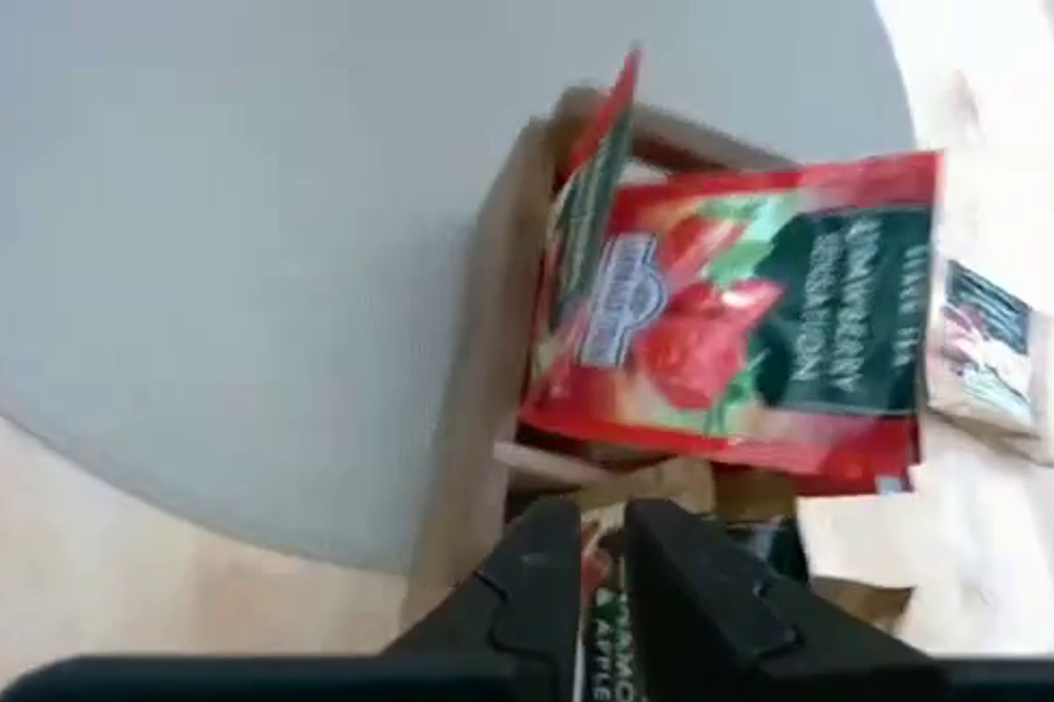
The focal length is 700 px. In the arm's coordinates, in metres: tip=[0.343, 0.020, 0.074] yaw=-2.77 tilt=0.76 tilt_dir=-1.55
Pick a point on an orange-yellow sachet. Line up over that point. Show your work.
Orange-yellow sachet: pixel (610, 651)
Where the gripper would land: (477, 559)
Offset right in the picture ~ 0.006 m
Offset up in the picture ~ -0.021 m
Picture right, in the arm's axes = (cos(yaw), sin(yaw)) = (cos(-2.77), sin(-2.77)) = (-0.932, -0.363)
Picture up, in the arm's axes = (-sin(yaw), cos(yaw)) = (0.363, -0.932)
Move = offset right * picture right + offset up * picture up = 0.006 * (-0.932, -0.363) + (-0.021) * (0.363, -0.932) = (-0.013, 0.017) m
Target = tip + move = (0.343, 0.020) + (-0.013, 0.017) = (0.330, 0.037) m
Distance to move = sqrt((-0.013)**2 + 0.017**2) = 0.021 m
Already lined up (within 0.02 m)? 0.021 >= 0.02, so no
